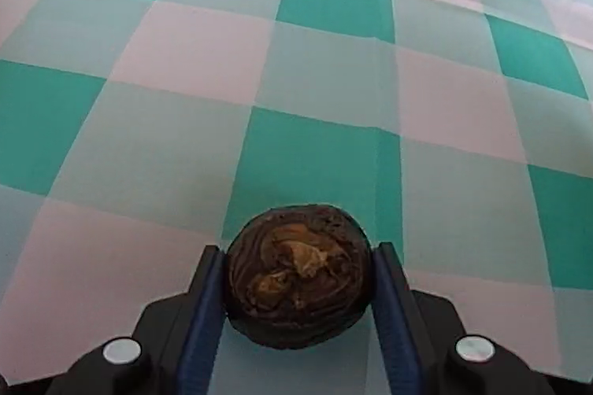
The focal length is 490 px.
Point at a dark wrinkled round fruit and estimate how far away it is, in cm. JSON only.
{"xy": [301, 263], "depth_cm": 10.6}
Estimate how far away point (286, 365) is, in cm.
11.9
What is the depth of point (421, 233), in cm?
15.4
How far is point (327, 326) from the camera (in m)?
0.11
